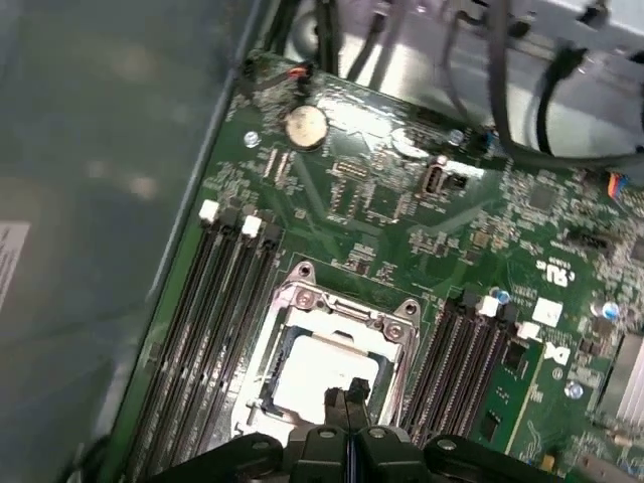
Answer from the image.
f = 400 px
The distance between the lens and the green motherboard @ [403, 212] is 20.1 centimeters.
The estimated depth of the cpu @ [314, 366] from the camera is 19.2 centimeters.
From the viewpoint of this photo, the spot at [152, 202] is 15.9 centimeters away.
